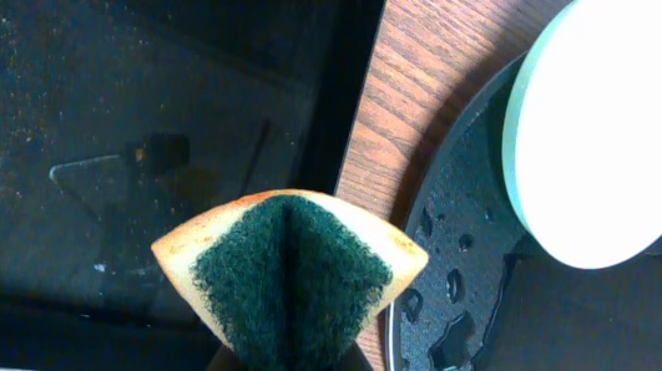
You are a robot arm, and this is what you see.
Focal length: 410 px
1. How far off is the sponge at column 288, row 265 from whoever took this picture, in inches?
The estimated depth of the sponge at column 288, row 265 from the camera is 2.9 in.
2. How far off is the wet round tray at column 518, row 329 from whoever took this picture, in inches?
The estimated depth of the wet round tray at column 518, row 329 from the camera is 10.8 in.
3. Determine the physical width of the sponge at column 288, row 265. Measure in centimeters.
Measured across, the sponge at column 288, row 265 comes to 3.6 cm.
